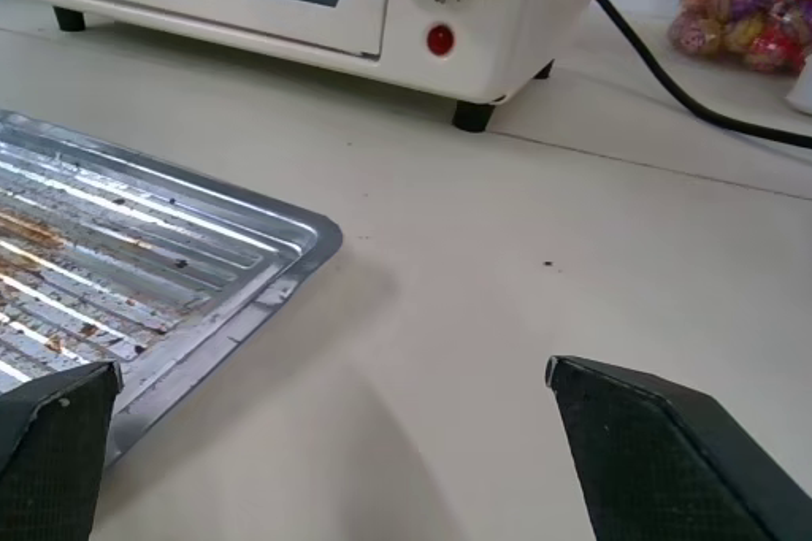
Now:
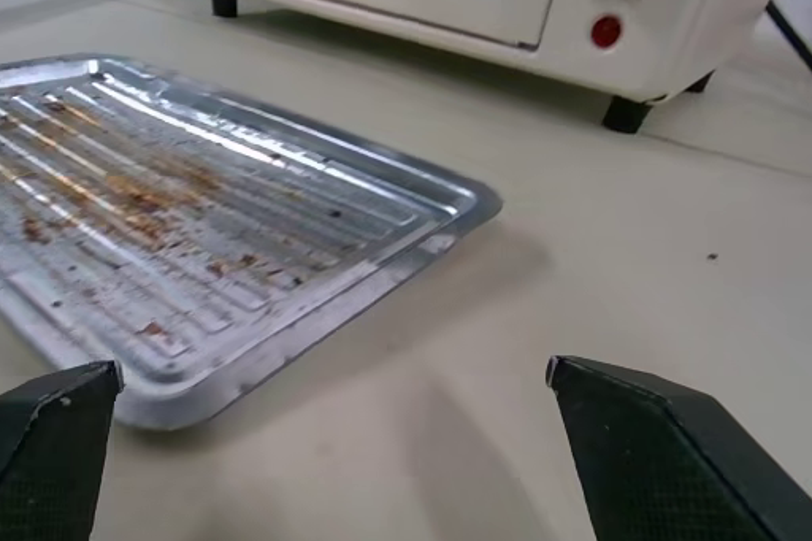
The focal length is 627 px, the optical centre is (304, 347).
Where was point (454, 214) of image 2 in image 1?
[297, 253]
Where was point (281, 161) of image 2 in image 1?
[126, 205]
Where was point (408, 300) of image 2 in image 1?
[256, 351]
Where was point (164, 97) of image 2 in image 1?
[0, 140]
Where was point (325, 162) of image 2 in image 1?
[171, 203]
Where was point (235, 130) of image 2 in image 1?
[77, 174]
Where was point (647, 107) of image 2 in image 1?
[491, 106]
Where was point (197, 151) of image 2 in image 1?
[37, 201]
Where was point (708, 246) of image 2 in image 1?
[545, 255]
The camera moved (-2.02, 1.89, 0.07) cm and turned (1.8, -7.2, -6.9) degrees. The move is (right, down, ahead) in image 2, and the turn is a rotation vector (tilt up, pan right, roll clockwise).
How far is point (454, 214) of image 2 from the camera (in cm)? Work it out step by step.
Same point in image 1: (297, 253)
Lens distortion: small
Without the rotation = (297, 253) rotated by (-1.8, 7.2, 6.9) degrees = (386, 277)
Parallax in x = 386 - 454 = -68 px
Pixels from centre = 386 - 304 = 82 px
Depth = (focal length * move right - pixels from centre * move ahead) / parallax = (627 * (-2.02) - 82 * 0.07) / (-68) = (-1266.54 - 5.74) / (-68) = -1272.28 / (-68) = 18.7 cm
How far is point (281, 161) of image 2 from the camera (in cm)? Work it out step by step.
Same point in image 1: (126, 205)
Lens distortion: small
Without the rotation = (126, 205) rotated by (-1.8, 7.2, 6.9) degrees = (226, 214)
Parallax in x = 226 - 281 = -55 px
Pixels from centre = 226 - 304 = -78 px
Depth = (focal length * move right - pixels from centre * move ahead) / parallax = (627 * (-2.02) - (-78) * 0.07) / (-55) = (-1266.54 - (-5.46)) / (-55) = -1261.08 / (-55) = 22.9 cm
